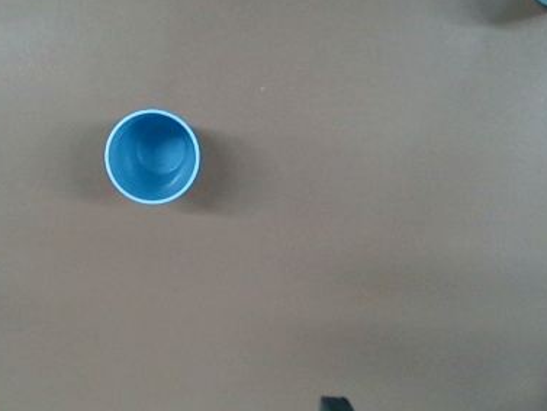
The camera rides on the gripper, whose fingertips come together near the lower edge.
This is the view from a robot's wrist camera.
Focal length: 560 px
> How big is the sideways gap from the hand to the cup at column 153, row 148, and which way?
Left 30 mm
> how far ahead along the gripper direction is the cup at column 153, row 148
418 mm
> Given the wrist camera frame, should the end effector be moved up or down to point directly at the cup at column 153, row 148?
Up
